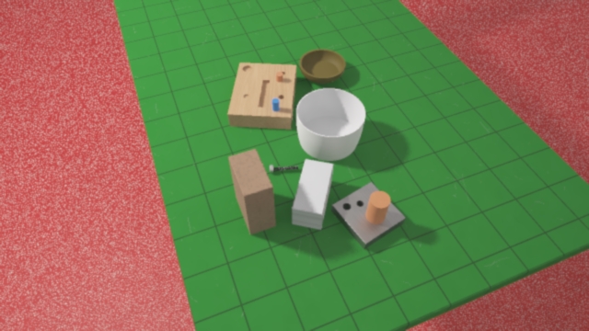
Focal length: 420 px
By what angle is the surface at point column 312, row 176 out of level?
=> 0°
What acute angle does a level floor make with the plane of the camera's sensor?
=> 38°
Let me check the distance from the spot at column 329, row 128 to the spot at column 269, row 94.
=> 11 centimetres
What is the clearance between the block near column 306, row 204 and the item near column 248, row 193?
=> 2 centimetres
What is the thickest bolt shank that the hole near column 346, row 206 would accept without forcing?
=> 1 centimetre
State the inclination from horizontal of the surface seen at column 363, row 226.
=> 0°
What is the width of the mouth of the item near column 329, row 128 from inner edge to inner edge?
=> 10 centimetres
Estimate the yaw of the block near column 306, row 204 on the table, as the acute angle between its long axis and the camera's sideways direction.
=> 77°
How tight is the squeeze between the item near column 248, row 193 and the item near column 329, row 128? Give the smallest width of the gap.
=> 9 centimetres
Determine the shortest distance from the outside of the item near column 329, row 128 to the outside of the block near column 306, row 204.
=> 3 centimetres
